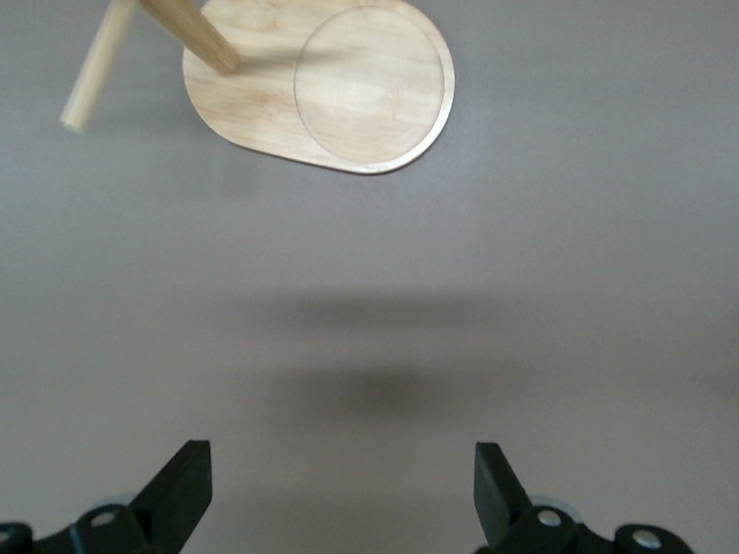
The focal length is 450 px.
> camera to the spot at pixel [569, 447] distance pls
Answer in centimetres.
39.1 centimeters
> The spot at pixel [214, 43] or the spot at pixel [239, 214], which one's closer?
The spot at pixel [214, 43]
> Distance of the spot at pixel [601, 109] from the lens (centimetres)?
35.1 centimeters
> Estimate depth: the spot at pixel [487, 203]. Answer in centimetres.
36.6 centimeters
